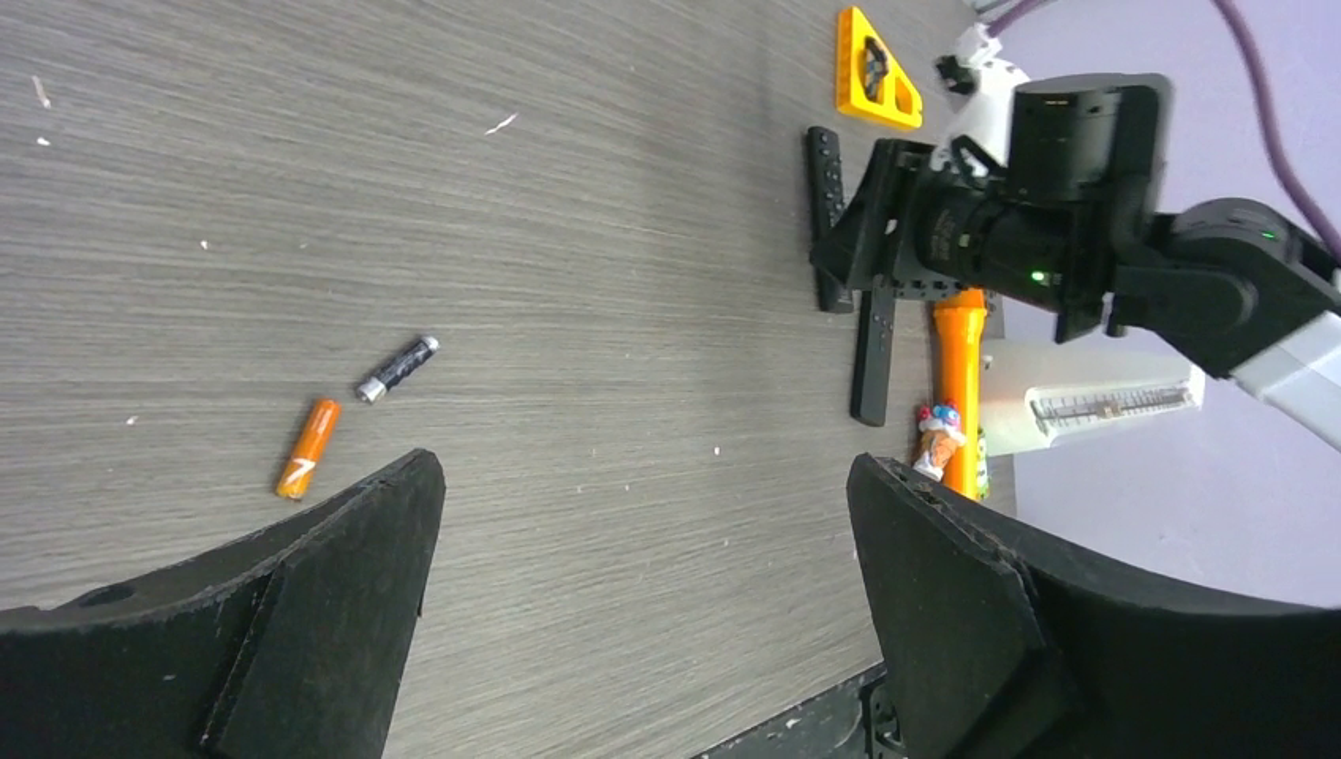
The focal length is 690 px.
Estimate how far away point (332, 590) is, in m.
0.095
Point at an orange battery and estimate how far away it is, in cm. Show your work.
Location: (318, 427)
Edge pixels: (287, 497), (330, 400)
Span in pixels = √((330 − 287)² + (497 − 400)²) = 106 px
True span ≈ 4.2 cm
Distance from the camera = focal length × true span ÷ span in pixels = 690 × 4.2 ÷ 106 = 27.3 cm
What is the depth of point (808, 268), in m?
0.551
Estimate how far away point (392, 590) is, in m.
0.117
